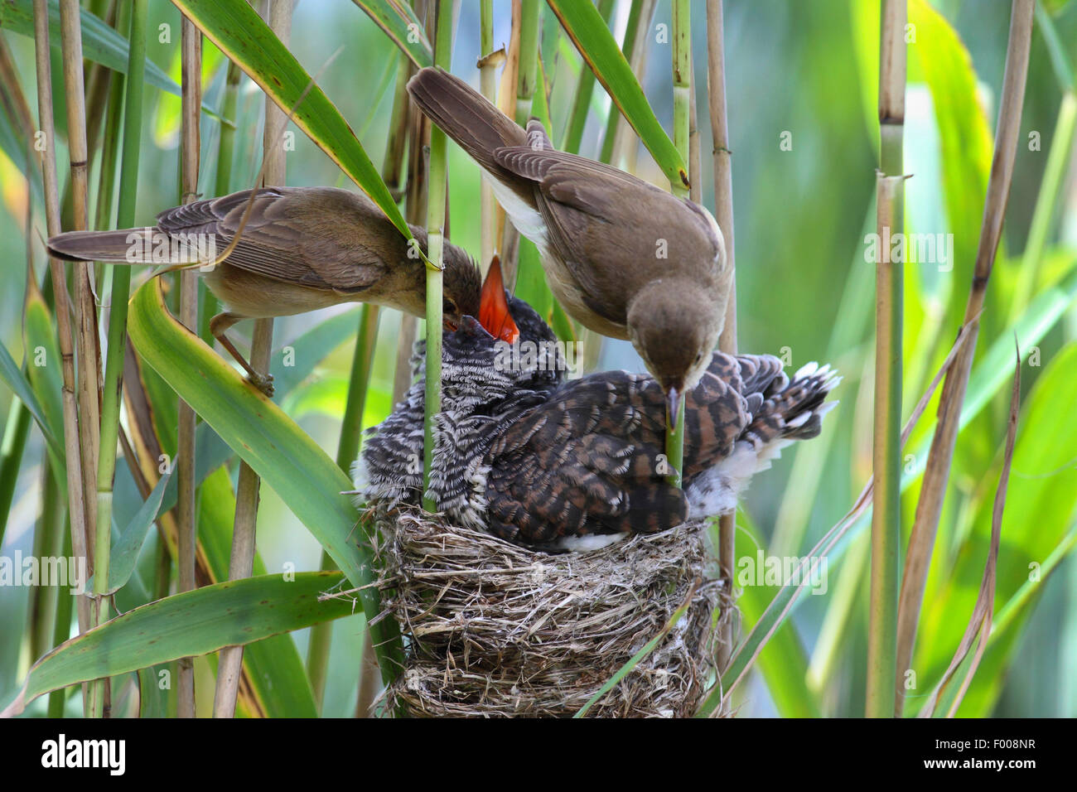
open gripper how much for the barred plumage chick seen at <586, 443>, in millimeters? No need to be exact. -> 80 millimeters.
